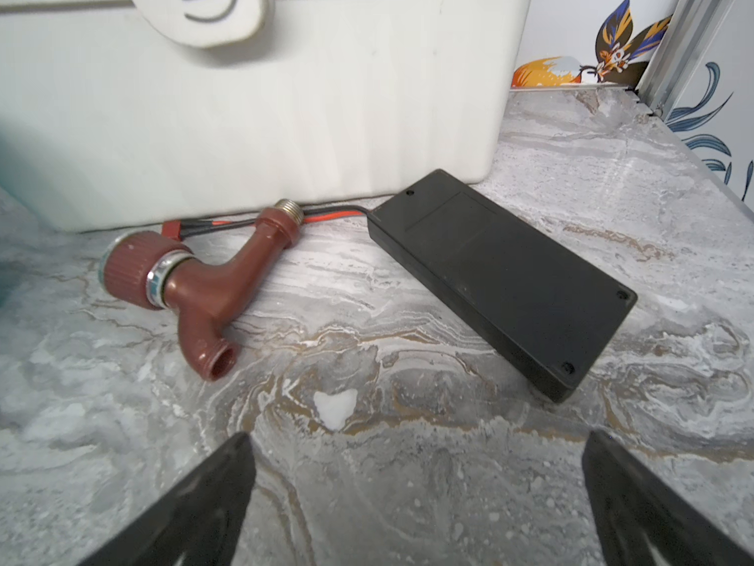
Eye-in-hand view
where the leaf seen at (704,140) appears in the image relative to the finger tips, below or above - above
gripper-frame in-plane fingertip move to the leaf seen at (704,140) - right 300 millimeters, up 35 millimeters
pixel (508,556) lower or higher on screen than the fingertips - lower
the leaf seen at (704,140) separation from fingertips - 436 millimeters
